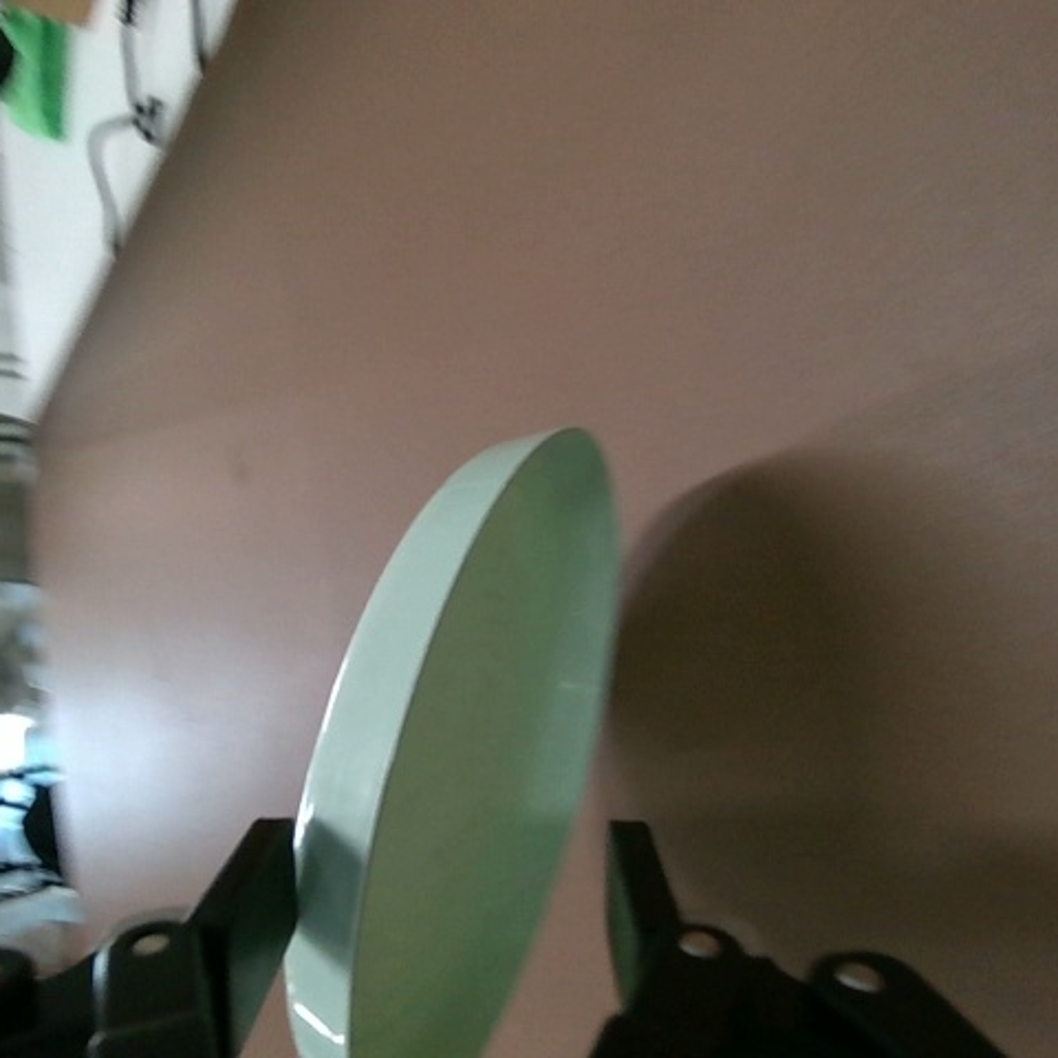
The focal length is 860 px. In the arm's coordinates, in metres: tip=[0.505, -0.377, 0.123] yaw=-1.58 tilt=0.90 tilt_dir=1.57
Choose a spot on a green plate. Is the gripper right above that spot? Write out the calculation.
Green plate: pixel (446, 776)
Going straight down, the gripper lands at: (451, 861)
Error right in the picture ≈ -0.020 m
Error up in the picture ≈ 0.008 m
Picture right, in the arm's axes = (cos(yaw), sin(yaw)) = (cos(-1.58), sin(-1.58)) = (-0.009, -1.000)
Picture up, in the arm's axes = (-sin(yaw), cos(yaw)) = (1.000, -0.009)
Move = error right · picture right + error up · picture up = -0.020 · (-0.009, -1.000) + 0.008 · (1.000, -0.009) = (0.008, 0.020) m
Goal = tip + move = (0.505, -0.377) + (0.008, 0.020) = (0.513, -0.357) m
Length of the move = √(0.008² + 0.020²) = 0.022 m
Lined up (within 0.02 m)? 0.022 ≥ 0.02, so no
